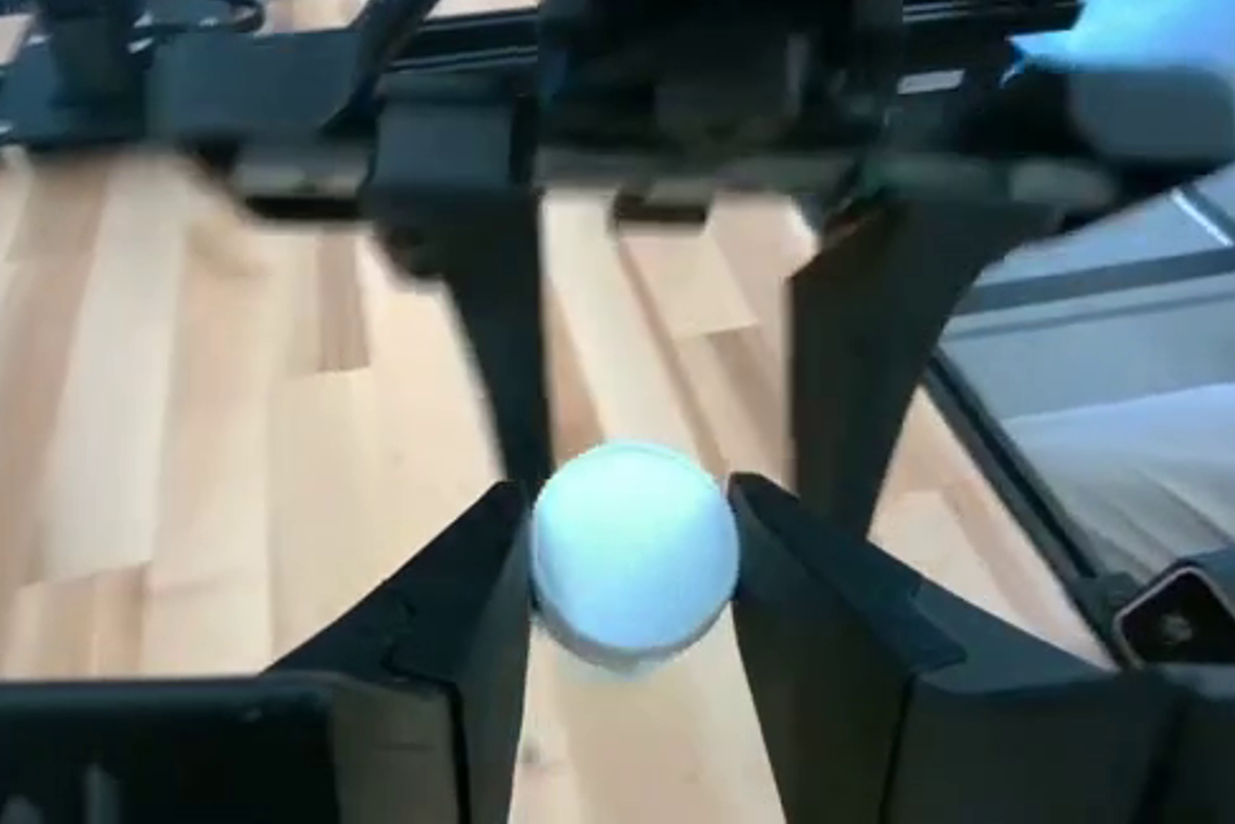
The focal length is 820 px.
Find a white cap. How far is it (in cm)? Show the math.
Position in the image: (635, 536)
Edges: (635, 442), (635, 670)
Size in pixels = 670 − 442 = 228 px
Real size ≈ 2.7 cm
Distance = focal length × real size / size in pixels = 820 × 2.7 / 228 = 9.7 cm
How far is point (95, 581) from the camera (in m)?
0.292
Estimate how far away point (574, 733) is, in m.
0.257
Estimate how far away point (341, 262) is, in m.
0.411
